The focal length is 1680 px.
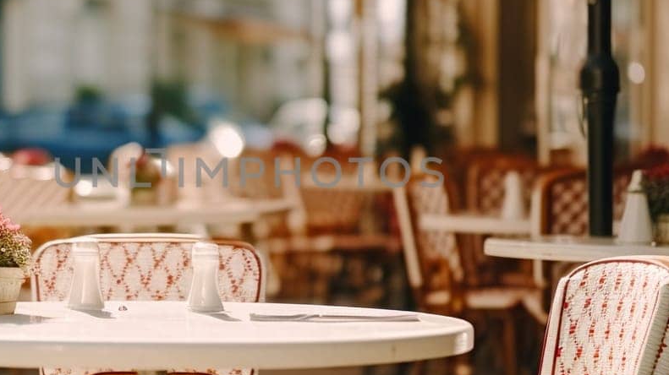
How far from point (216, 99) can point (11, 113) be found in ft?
38.8

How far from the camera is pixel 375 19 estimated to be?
43.5 ft

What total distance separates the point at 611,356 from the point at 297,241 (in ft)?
20.9

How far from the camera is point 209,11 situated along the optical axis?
125 feet

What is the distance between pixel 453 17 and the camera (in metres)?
12.1

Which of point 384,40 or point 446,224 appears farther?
point 384,40

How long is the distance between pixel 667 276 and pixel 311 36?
23.4 m

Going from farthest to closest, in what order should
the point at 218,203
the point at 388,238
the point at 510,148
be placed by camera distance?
the point at 510,148 → the point at 388,238 → the point at 218,203

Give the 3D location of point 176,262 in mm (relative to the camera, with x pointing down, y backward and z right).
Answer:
(185, -4140, -390)

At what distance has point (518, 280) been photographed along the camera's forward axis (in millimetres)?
6956

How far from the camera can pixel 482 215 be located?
7.02 meters

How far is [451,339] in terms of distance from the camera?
2940 mm

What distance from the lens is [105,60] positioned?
32.8 metres

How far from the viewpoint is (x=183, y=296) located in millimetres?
4095

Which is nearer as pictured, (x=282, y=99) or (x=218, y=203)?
(x=218, y=203)

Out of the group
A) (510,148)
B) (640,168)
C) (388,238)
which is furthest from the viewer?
(510,148)

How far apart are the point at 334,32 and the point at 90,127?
11028 millimetres

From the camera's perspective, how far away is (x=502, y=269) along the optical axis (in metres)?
8.16

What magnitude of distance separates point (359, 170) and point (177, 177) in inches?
46.7

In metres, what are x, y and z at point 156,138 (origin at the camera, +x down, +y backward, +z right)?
(-0.53, -17.81, -1.90)

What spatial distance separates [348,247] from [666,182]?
15.7 feet

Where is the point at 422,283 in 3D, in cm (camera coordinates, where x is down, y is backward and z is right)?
(36, -630, 33)

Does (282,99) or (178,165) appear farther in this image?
(282,99)
